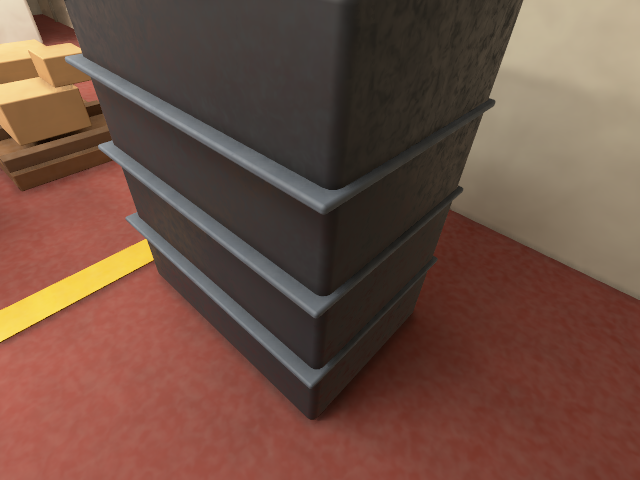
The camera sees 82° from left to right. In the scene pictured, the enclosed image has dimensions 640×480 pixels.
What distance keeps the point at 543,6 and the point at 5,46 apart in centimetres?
387.5

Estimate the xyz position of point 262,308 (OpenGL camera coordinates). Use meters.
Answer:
(-0.200, -0.238, -1.285)

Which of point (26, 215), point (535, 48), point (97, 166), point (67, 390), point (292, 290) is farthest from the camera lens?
point (97, 166)

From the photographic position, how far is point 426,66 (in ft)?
2.585

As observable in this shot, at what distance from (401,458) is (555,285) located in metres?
1.425

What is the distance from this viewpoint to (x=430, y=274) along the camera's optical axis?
2.191 meters

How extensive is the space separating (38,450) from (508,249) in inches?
102.37

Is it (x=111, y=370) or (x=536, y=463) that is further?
(x=111, y=370)

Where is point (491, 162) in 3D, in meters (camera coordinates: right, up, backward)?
(1.081, 0.488, -2.329)

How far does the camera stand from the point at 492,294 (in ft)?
6.885

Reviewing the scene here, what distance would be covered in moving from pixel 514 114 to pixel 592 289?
1121 mm

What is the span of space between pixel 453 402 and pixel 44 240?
244.1 centimetres

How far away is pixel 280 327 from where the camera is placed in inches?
49.48

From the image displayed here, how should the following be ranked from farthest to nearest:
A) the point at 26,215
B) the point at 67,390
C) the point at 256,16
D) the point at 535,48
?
the point at 26,215 > the point at 535,48 > the point at 67,390 > the point at 256,16

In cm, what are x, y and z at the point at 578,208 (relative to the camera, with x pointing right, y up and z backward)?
(147.9, 18.0, -211.4)

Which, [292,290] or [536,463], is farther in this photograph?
[536,463]

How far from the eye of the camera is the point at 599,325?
1973 millimetres

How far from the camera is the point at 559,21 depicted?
1784mm

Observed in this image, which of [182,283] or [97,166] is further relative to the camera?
[97,166]

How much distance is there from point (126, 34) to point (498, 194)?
7.208ft

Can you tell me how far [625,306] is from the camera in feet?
6.833

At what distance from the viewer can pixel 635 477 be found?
143.0cm

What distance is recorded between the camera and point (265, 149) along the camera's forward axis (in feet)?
2.750
